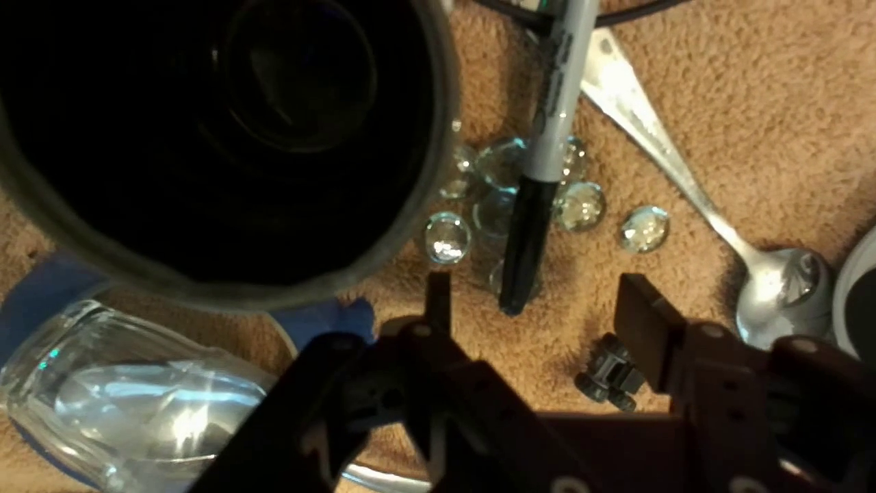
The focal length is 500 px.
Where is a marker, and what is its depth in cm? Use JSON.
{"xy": [546, 161], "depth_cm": 15.4}
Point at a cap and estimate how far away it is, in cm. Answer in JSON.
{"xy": [528, 240], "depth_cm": 16.5}
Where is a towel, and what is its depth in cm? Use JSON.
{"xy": [787, 103], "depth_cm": 17.0}
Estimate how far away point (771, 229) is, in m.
0.19
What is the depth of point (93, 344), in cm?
14.5
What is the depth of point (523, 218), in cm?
16.3
